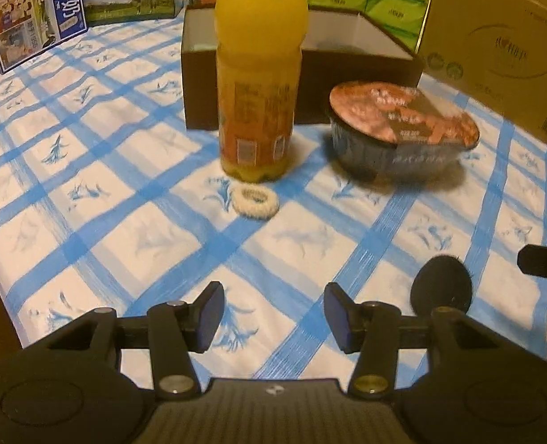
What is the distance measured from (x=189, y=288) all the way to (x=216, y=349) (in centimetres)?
6.3

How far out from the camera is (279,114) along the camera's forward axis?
0.324 metres

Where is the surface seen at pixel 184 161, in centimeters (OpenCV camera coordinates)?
(-11.1, -7.5, 39.9)

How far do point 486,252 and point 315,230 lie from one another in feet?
0.725

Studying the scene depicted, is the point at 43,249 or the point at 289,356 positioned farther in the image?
the point at 43,249

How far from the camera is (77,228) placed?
319mm

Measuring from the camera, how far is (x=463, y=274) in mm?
313

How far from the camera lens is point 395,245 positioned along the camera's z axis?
34.7cm

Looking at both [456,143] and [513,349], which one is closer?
[513,349]

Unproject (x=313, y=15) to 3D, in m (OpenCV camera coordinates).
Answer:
(0.077, -0.399, 0.550)

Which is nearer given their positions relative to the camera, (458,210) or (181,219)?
(181,219)

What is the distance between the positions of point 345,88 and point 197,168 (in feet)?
0.685

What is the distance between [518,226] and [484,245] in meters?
0.091

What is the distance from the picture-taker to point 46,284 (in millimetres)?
273

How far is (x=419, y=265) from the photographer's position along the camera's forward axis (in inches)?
13.11

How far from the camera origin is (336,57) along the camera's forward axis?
1.258 feet

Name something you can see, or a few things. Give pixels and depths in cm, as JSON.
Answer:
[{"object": "white scrunchie", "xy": [255, 202], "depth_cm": 36.4}, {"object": "blue-checked bench", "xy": [114, 175], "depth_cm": 37.4}, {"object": "noodle bowl", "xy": [403, 136], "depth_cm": 32.9}, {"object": "brown box", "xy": [309, 91], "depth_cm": 41.8}, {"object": "orange juice bottle", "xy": [258, 55], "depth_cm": 27.0}]

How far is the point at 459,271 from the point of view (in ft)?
1.036
